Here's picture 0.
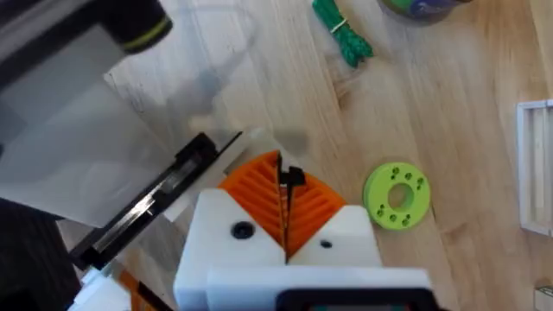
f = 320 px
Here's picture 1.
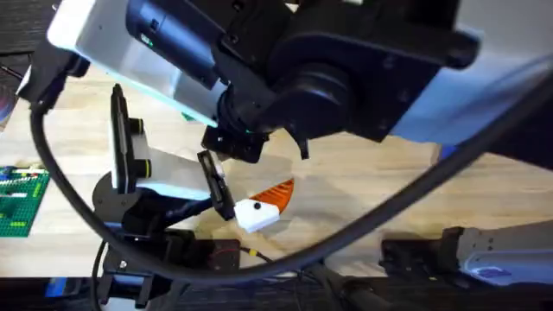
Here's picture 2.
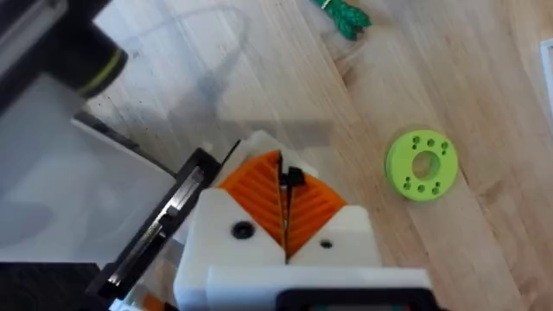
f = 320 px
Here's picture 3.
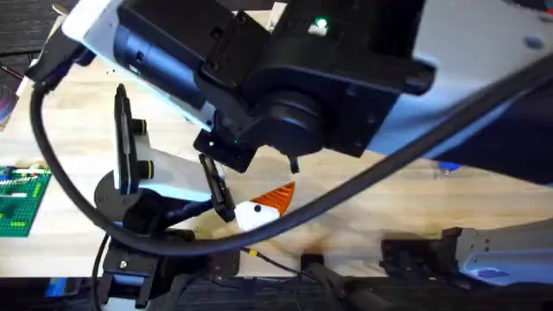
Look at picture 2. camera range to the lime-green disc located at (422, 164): 40.4 cm
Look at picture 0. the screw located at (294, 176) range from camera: 18.1 cm
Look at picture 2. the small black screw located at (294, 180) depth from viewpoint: 18.3 cm
